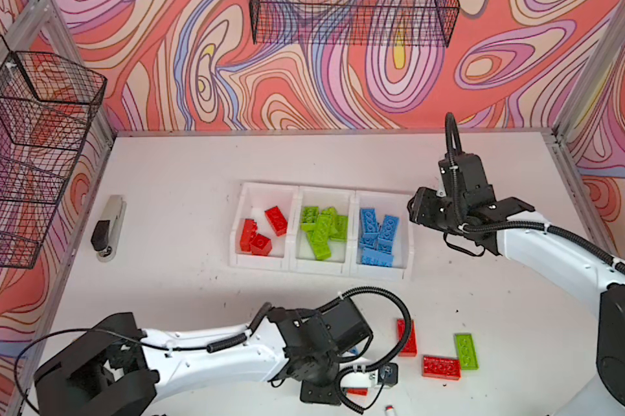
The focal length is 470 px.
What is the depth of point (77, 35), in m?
1.050
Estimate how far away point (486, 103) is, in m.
1.233
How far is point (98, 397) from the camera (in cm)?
42.1
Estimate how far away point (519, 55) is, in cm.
111.9
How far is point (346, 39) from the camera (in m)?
1.091
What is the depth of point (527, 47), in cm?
111.1
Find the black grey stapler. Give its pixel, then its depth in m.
(105, 237), 0.982 m
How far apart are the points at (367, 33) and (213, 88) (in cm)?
40.2
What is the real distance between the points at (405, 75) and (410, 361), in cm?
66.1
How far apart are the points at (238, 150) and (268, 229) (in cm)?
28.3
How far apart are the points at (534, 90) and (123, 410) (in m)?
1.146
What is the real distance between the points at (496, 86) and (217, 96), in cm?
69.9
